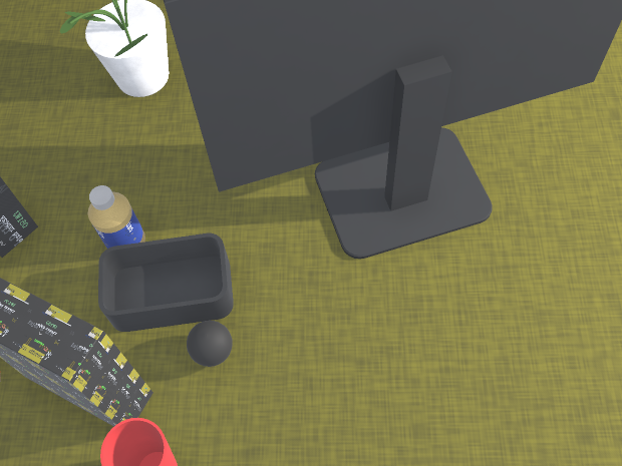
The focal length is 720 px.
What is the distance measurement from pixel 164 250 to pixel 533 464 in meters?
0.537

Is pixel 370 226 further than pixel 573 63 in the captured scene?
Yes

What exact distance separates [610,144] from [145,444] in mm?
772

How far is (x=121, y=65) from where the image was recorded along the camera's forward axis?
1076 millimetres

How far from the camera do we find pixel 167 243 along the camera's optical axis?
3.164ft

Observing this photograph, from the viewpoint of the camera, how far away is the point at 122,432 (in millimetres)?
807

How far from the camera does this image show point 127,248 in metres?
0.962

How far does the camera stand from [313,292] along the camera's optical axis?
985 mm

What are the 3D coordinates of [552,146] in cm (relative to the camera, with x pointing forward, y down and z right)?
(108.2, -12.6, 35.3)

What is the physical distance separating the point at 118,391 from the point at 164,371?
11.8 centimetres

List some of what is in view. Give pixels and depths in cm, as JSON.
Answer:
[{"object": "bin", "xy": [165, 283], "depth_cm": 99.7}, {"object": "monitor", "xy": [380, 85], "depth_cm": 82.3}]

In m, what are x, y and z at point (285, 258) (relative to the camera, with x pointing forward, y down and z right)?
(1.012, 0.035, -0.036)

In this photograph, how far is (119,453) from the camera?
0.821 meters

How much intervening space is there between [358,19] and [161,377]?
1.687ft

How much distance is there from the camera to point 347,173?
106.3 centimetres

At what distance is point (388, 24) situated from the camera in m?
0.743
